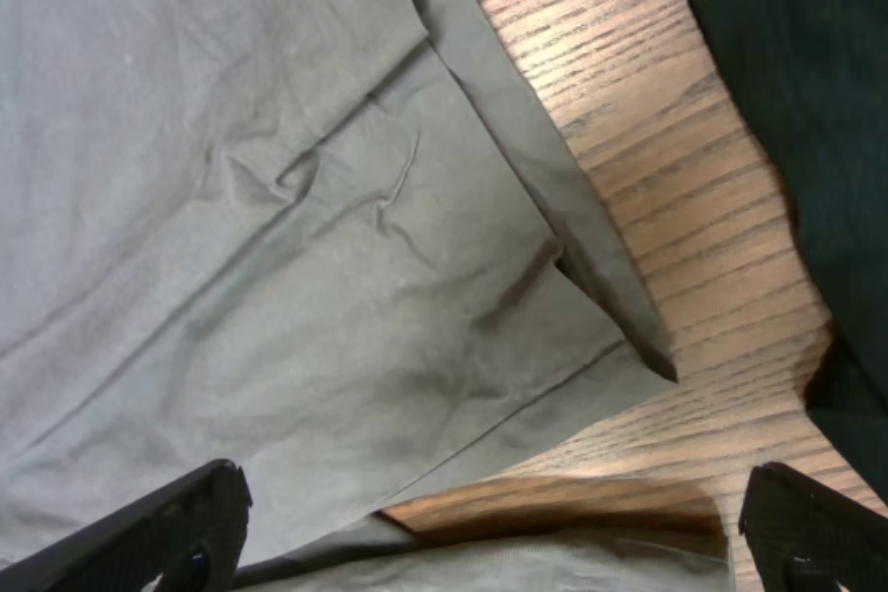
In the tool frame, the up-or-down offset from the tool line to the black garment located at (823, 60) is 7 cm up.
